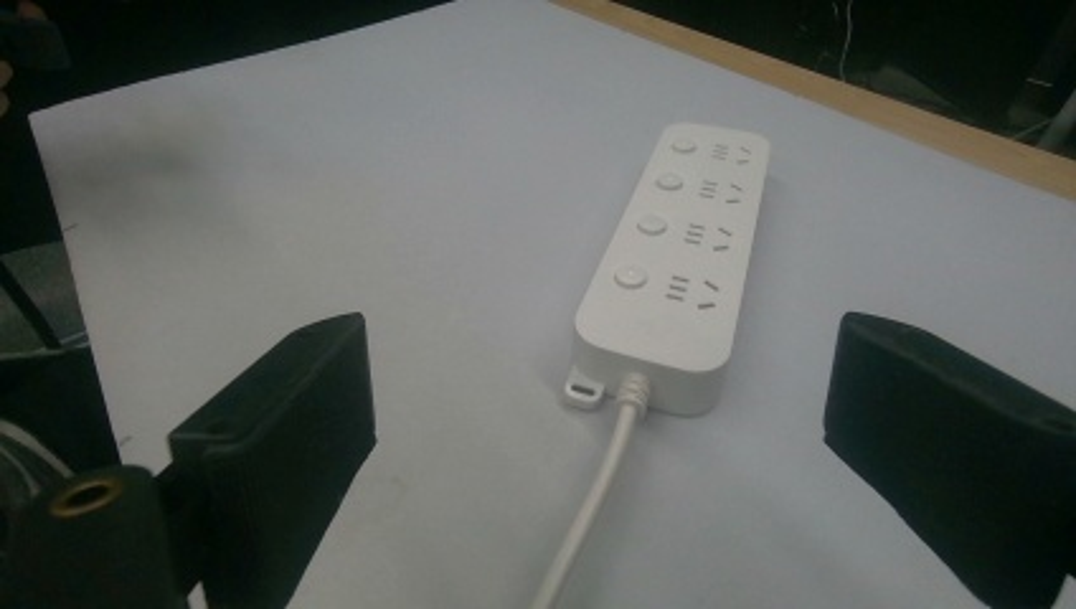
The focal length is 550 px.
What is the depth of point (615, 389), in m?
0.242
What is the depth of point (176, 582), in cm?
4.9
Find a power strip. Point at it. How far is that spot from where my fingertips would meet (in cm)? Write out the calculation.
Where the fingertips would meet: pixel (580, 336), depth ≈ 11.2 cm
Power strip: pixel (658, 310), depth ≈ 24.3 cm
Forward = object depth - fingertip depth = 24.3 - 11.2 = 13.1 cm
Right of the fingertips ≈ 4.4 cm
Down from the fingertips ≈ -0.4 cm
Distance = sqrt(forward^2 + right^2 + down^2) = sqrt(13.1^2 + 4.4^2 + (-0.4)^2) = 13.8 cm
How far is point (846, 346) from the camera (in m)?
0.088
